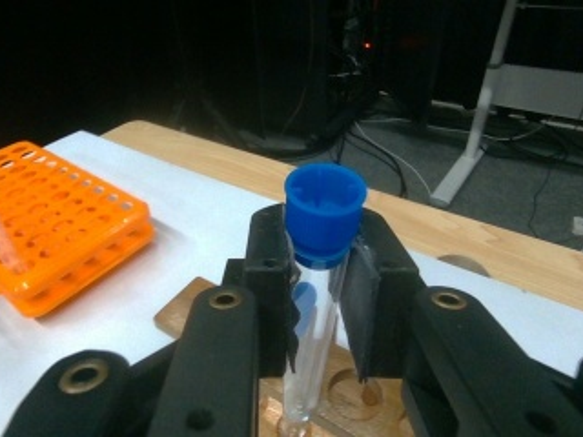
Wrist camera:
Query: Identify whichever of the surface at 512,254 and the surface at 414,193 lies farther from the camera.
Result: surface at 414,193
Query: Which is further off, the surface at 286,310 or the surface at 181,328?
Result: surface at 181,328
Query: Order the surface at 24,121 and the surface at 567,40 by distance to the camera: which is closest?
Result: surface at 24,121
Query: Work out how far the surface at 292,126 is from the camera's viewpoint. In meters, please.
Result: 1.657
